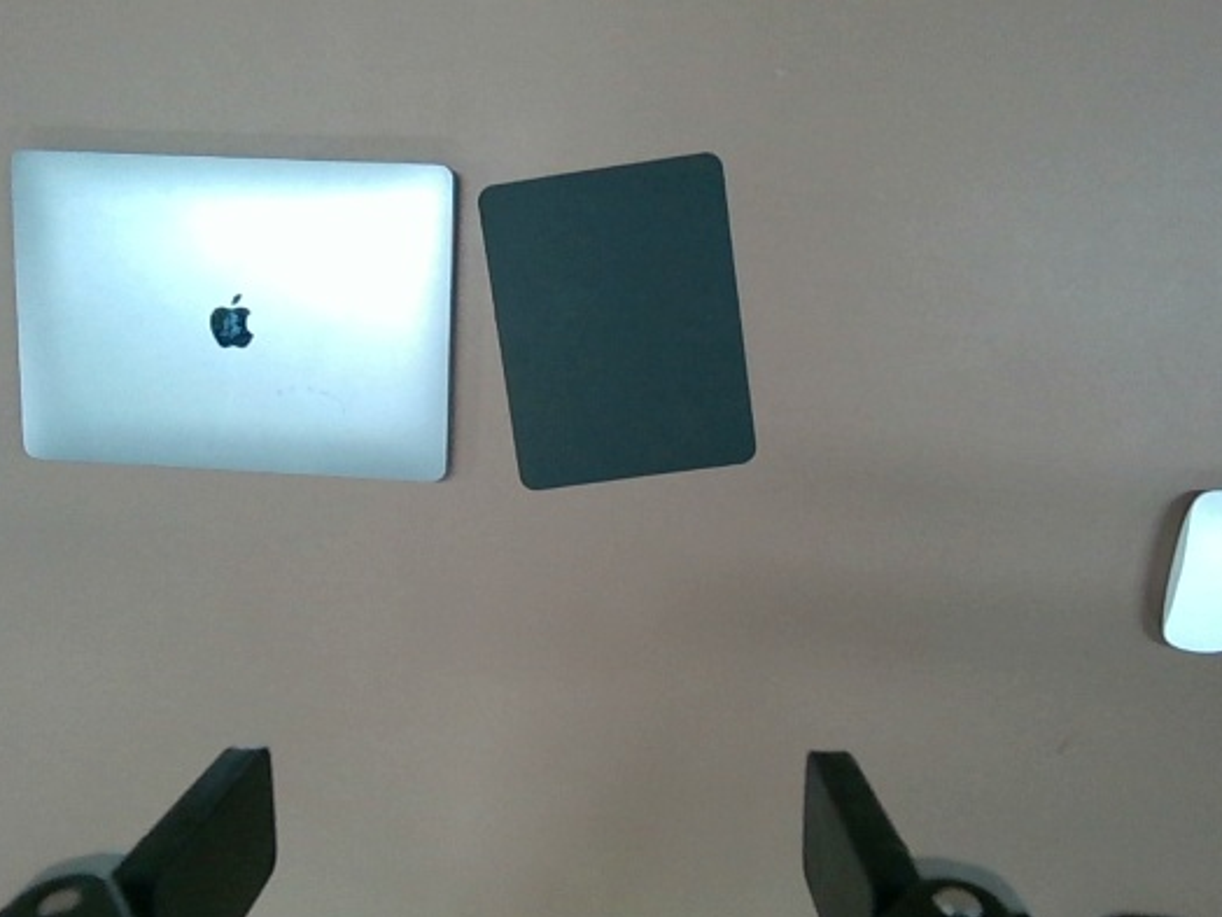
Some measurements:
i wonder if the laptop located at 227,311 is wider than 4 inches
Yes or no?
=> Yes
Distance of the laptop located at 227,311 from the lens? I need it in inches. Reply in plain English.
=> Close to 24.2 inches.
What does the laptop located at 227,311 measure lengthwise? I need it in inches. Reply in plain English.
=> Probably 11.9 inches.
